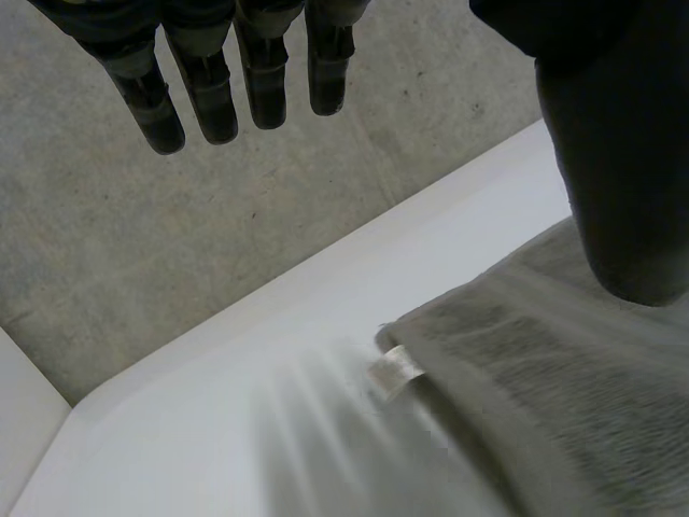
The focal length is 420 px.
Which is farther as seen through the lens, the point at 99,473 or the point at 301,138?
the point at 301,138

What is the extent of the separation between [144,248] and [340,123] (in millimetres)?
342

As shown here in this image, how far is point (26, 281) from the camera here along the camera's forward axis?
55.5cm

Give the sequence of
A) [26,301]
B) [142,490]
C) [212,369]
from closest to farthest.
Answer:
1. [142,490]
2. [212,369]
3. [26,301]

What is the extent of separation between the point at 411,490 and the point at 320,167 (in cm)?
52.8

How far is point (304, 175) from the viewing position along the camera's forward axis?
647 millimetres

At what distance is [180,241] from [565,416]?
546 mm

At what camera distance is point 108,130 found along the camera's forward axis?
55.5 centimetres

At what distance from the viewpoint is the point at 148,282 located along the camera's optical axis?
60.2 cm

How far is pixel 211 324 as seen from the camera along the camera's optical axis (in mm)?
595

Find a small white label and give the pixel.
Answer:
[395,371]

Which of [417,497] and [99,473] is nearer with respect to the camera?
[417,497]

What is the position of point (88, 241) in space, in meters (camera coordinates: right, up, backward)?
(-0.349, 0.028, -0.570)

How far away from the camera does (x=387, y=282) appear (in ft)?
1.394

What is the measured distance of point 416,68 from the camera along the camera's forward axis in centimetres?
67.4

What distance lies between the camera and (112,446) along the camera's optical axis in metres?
0.395

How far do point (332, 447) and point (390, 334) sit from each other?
0.334 ft

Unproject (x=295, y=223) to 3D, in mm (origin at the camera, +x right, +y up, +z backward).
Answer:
(-77, 60, -654)
